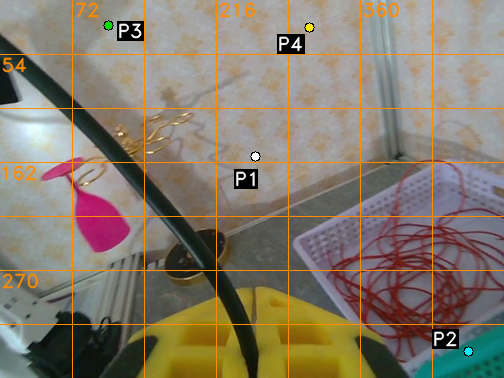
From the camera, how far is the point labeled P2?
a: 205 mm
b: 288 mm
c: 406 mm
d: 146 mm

b

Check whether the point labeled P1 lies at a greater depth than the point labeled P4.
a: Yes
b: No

a

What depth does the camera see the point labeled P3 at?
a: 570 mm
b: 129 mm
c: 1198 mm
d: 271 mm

a

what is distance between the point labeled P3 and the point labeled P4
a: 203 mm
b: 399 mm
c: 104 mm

b

